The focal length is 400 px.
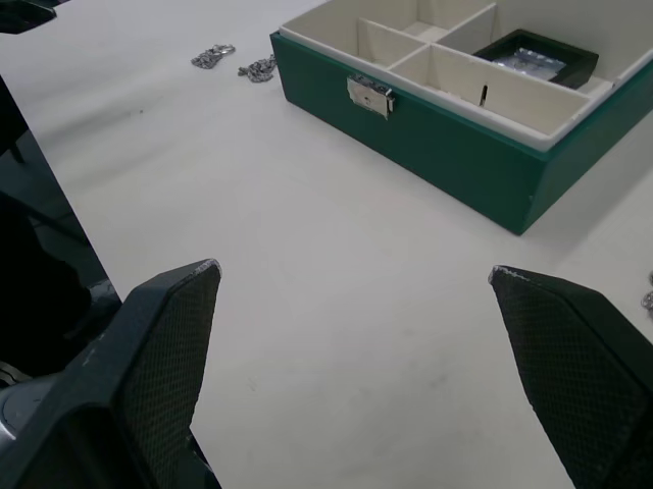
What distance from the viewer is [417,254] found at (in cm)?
22.3

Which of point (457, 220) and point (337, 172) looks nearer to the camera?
point (457, 220)

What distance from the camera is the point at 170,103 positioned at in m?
0.369

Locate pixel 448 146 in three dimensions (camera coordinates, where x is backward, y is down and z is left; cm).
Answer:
(-22.4, -5.5, -6.9)

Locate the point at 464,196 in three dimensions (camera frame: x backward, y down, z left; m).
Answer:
(-0.236, -0.028, -0.082)

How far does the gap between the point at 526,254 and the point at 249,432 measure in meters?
0.166

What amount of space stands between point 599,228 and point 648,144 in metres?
0.083

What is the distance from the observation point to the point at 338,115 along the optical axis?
29.4cm

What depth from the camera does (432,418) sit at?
0.536 feet

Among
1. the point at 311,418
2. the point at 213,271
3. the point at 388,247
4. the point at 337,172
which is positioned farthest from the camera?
the point at 337,172

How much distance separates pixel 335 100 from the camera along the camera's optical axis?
0.286 m

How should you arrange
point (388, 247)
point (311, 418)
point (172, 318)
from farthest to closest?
point (388, 247)
point (311, 418)
point (172, 318)

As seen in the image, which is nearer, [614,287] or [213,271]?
[213,271]

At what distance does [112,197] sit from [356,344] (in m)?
0.218

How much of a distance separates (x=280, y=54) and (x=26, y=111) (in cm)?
28.7

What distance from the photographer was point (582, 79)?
280 millimetres

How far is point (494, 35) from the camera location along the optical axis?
0.333m

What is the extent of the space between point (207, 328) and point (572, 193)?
9.03 inches

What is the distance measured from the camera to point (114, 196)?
0.295 metres

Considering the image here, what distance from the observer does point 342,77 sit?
0.265 meters

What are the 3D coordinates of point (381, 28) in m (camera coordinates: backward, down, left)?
(-0.324, -0.177, -0.045)

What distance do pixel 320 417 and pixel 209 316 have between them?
0.102 metres
